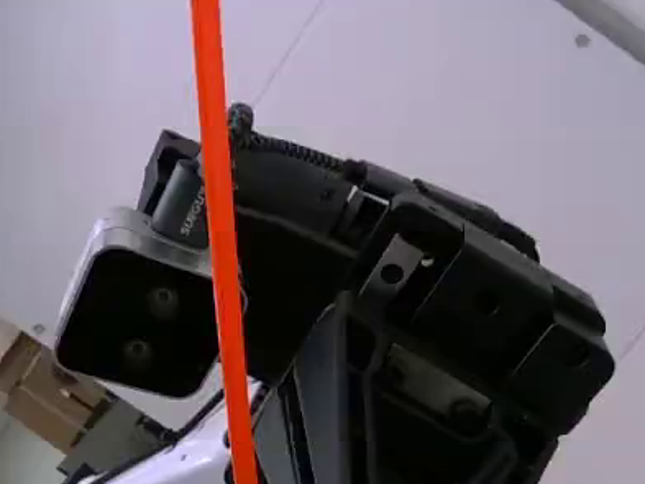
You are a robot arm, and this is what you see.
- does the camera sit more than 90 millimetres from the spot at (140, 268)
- yes
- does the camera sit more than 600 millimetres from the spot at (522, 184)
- yes
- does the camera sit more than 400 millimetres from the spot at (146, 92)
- yes
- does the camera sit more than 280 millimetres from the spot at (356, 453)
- no
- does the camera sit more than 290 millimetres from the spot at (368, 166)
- no
